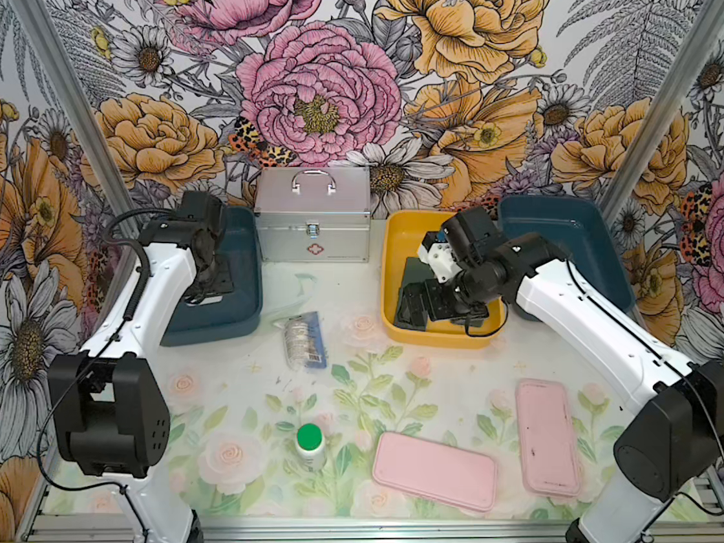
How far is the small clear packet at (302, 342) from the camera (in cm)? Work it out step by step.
Real size ~ 12.2 cm
Edges: (294, 314), (311, 369)
Apparent size = sqrt((311 - 294)**2 + (369 - 314)**2) = 58 px
Focal length ~ 490 px
Depth = focal length * real size / apparent size = 490 * 12.2 / 58 = 103.1 cm
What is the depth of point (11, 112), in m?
0.829
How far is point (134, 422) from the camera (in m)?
0.500
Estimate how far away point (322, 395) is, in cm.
94.6
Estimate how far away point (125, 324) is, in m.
0.514
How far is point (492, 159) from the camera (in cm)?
113.1
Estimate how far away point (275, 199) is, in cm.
107.4
